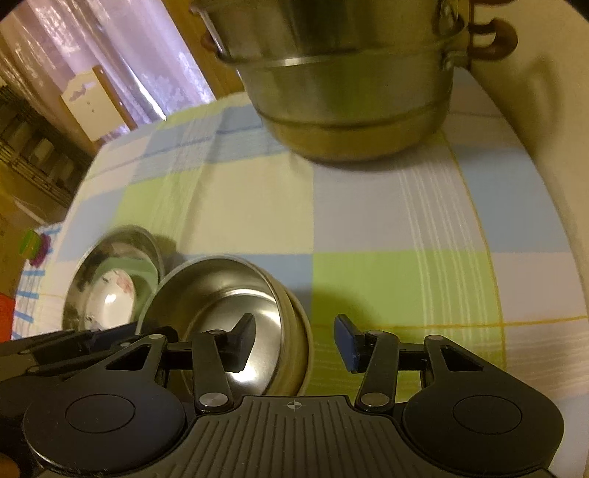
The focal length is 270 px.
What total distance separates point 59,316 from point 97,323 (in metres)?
0.148

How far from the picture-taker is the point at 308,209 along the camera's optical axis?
11.64 inches

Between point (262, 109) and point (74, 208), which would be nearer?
point (262, 109)

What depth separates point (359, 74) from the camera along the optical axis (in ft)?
0.614

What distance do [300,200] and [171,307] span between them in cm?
18.9

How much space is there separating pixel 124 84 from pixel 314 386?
168.3 cm

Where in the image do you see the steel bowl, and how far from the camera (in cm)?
(221, 287), 17.7 cm

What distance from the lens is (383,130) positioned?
0.238 meters

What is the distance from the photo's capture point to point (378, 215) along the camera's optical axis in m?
0.268

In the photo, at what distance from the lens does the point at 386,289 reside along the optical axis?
0.233 m

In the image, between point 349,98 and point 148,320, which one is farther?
point 349,98

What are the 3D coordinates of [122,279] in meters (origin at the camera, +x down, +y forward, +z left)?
(0.032, 0.308, 0.222)

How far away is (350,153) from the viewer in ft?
0.896

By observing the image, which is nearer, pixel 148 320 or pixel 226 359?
pixel 226 359

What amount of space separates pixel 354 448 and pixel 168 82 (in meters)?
1.717

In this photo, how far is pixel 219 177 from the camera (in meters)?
0.361

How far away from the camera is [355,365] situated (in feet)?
0.320

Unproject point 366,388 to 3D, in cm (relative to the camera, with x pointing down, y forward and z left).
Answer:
(3.4, 6.3, -1.9)
